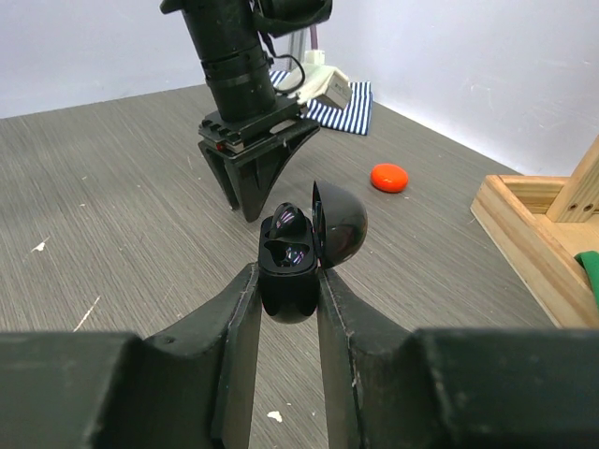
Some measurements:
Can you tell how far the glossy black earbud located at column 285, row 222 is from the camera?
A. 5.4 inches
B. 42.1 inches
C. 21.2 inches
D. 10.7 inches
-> A.
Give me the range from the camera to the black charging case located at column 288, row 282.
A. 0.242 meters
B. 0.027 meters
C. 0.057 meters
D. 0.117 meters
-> D.
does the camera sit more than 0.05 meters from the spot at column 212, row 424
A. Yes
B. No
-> A.
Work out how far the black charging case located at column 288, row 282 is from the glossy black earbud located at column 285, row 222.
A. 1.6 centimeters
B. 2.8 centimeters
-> B.
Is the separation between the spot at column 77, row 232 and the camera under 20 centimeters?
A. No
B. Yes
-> A.
